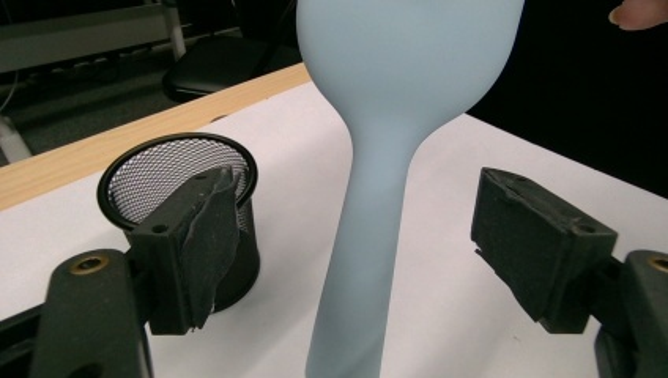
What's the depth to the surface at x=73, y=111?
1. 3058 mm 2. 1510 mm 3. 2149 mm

2

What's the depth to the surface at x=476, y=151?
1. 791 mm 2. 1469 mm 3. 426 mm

3

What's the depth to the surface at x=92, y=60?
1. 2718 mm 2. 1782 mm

2

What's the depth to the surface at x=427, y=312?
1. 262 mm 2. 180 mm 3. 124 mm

1

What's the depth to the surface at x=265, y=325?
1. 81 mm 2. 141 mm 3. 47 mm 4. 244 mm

4

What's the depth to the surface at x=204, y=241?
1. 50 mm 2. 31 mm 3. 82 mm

3

